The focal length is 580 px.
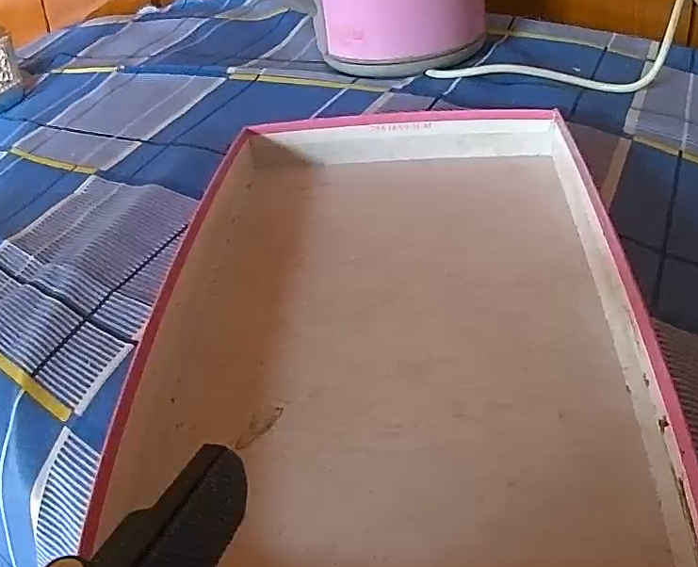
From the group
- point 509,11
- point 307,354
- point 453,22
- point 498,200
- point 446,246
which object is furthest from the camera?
point 509,11

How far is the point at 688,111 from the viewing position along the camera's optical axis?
1.176 ft

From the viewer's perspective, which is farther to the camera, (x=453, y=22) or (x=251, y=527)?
(x=453, y=22)

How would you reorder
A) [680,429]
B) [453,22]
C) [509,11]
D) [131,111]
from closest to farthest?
1. [680,429]
2. [453,22]
3. [131,111]
4. [509,11]

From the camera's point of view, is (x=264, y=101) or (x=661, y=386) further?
(x=264, y=101)

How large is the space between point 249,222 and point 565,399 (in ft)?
0.616

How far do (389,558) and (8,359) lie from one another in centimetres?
21.9

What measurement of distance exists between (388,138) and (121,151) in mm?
224

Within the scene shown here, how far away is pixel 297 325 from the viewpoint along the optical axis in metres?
0.248

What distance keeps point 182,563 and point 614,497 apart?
143 millimetres

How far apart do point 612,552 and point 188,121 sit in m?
0.414

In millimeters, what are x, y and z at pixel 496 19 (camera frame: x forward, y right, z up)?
(503, 132, 255)

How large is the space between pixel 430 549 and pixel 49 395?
0.608 feet

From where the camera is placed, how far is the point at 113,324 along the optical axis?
0.888 feet

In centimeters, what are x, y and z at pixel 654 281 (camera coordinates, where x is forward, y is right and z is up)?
(24.0, 14.0, 0.1)

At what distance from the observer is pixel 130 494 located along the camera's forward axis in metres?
0.186

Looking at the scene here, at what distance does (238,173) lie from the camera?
0.322 m

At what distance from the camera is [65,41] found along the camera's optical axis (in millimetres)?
756

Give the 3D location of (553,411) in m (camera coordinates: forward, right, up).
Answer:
(0.196, 0.072, -0.047)

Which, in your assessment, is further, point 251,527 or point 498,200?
point 498,200

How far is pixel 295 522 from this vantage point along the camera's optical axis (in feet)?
0.599

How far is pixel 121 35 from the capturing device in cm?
70.4

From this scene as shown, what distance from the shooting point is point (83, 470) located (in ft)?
0.696
